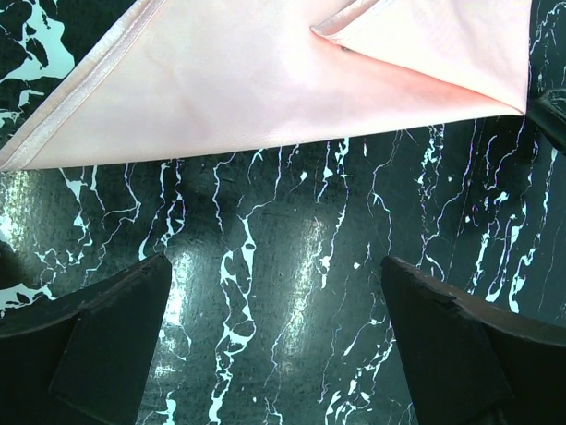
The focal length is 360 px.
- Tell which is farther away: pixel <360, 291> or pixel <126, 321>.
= pixel <360, 291>
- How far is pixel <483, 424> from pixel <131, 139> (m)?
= 0.209
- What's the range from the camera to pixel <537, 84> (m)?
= 0.375
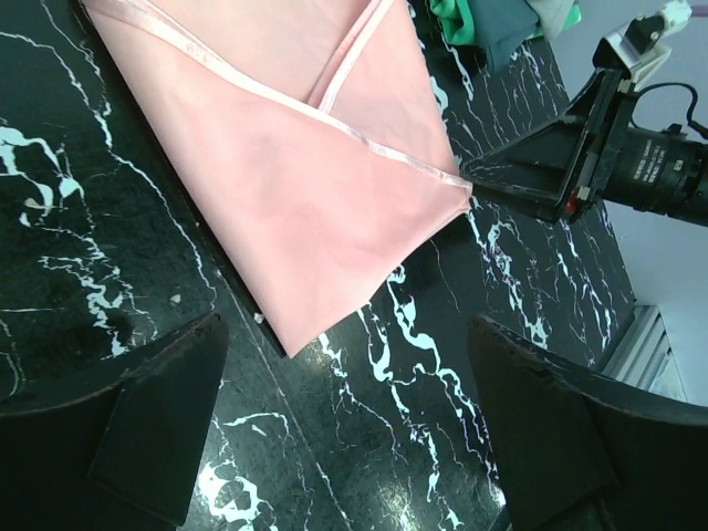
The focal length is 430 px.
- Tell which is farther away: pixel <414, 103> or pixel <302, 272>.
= pixel <414, 103>
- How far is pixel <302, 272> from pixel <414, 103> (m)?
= 0.186
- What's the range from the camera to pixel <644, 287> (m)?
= 0.618
